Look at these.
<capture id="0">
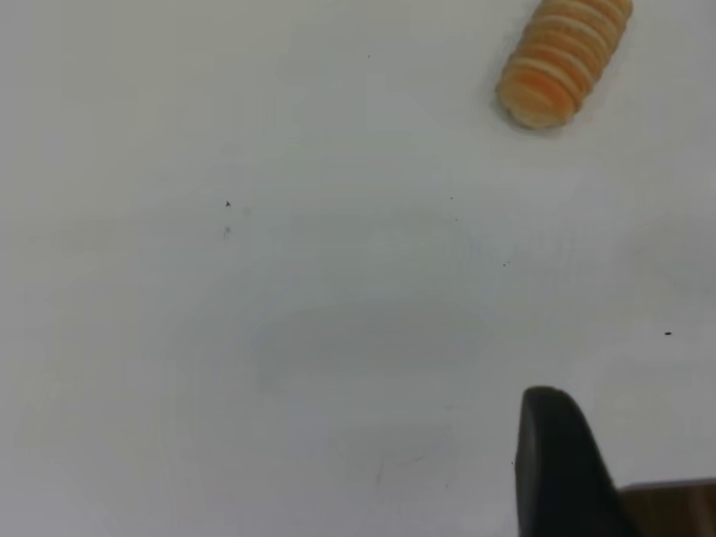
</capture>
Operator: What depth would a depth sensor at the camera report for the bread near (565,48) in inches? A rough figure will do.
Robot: 20 in.
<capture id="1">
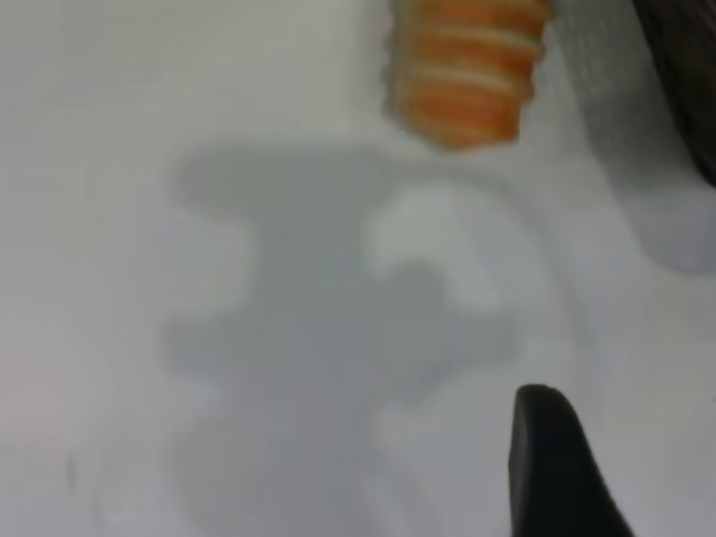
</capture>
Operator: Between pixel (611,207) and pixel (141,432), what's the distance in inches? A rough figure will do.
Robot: 9 in.
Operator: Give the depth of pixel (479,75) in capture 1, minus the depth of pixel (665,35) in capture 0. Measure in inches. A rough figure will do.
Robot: -11 in.
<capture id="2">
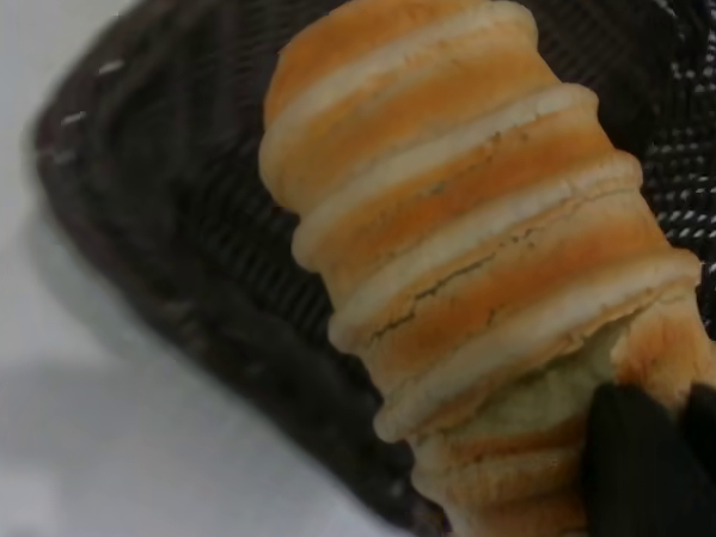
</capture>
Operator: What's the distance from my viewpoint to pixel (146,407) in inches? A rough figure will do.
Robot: 11 in.
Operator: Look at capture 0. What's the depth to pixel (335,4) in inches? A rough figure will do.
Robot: 23 in.
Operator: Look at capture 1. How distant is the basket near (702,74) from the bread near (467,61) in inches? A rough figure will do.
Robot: 3 in.
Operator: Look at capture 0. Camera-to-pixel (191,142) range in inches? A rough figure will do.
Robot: 21 in.
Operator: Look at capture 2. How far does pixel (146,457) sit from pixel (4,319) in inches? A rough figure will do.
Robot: 3 in.
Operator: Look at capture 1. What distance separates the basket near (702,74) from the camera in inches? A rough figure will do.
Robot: 11 in.
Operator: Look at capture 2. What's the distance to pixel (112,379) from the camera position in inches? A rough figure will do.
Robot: 10 in.
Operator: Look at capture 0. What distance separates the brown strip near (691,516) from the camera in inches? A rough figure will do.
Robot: 16 in.
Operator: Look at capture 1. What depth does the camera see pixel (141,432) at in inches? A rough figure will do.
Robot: 13 in.
